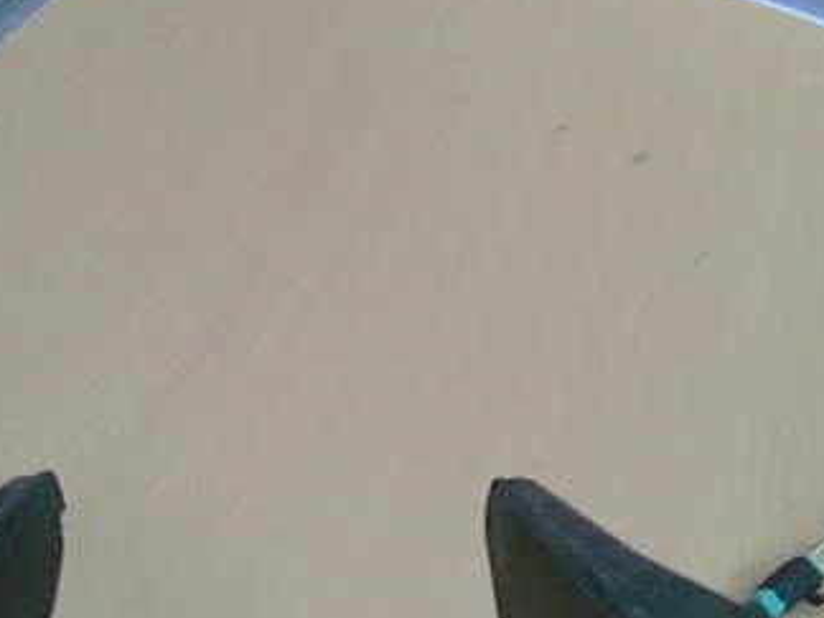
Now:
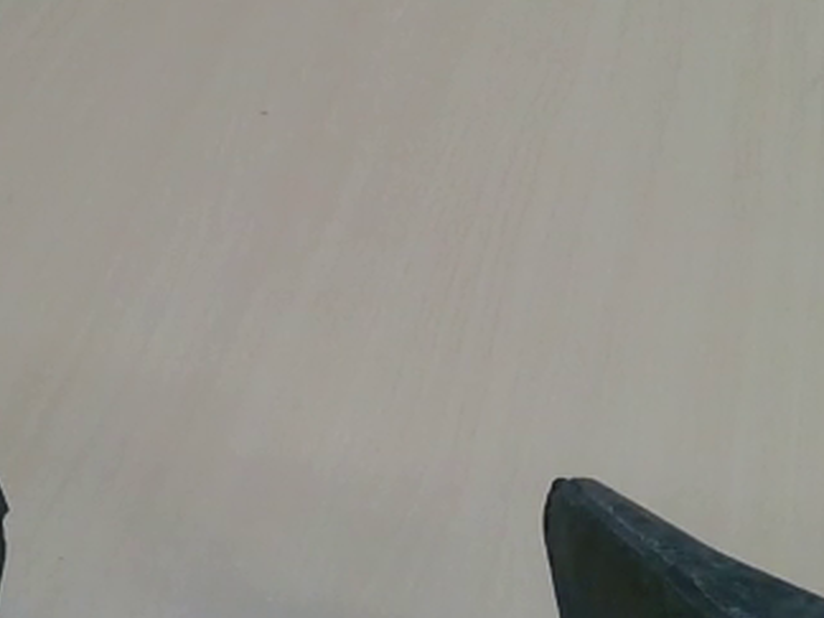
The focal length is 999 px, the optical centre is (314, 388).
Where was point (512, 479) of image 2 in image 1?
[382, 551]
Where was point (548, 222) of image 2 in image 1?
[441, 358]
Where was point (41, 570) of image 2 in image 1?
out of view
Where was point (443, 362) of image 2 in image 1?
[342, 451]
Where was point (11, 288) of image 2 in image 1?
out of view
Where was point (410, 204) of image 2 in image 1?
[336, 324]
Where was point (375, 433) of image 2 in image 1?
[279, 497]
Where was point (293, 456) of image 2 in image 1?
[211, 504]
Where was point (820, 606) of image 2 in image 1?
on the gripper
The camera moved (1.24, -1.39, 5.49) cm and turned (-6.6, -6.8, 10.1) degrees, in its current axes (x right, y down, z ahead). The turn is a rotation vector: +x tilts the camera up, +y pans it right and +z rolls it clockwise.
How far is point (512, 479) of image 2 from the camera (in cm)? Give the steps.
Same point in image 1: (382, 551)
Lens distortion: small
With the camera's turn undone = (382, 551) rotated by (6.6, 6.8, -10.1) degrees = (518, 412)
Disparity in y = 412 − 479 = -67 px
Pixels from centre = 412 − 388 = 24 px
Depth = (focal length × move down − pixels from centre × move ahead) ÷ disparity = (999 × (-1.39) − 24 × 5.49) ÷ (-67) = (-1388.61 − 131.76) ÷ (-67) = -1520.37 ÷ (-67) = 22.7 cm
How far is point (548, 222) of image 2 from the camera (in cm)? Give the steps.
Same point in image 1: (441, 358)
Lens distortion: small
With the camera's turn undone = (441, 358) rotated by (6.6, 6.8, -10.1) degrees = (548, 207)
Disparity in y = 207 − 222 = -15 px
Pixels from centre = 207 − 388 = -181 px
Depth = (focal length × move down − pixels from centre × move ahead) ÷ disparity = (999 × (-1.39) − (-181) × 5.49) ÷ (-15) = (-1388.61 − (-993.69)) ÷ (-15) = -394.92 ÷ (-15) = 26.3 cm
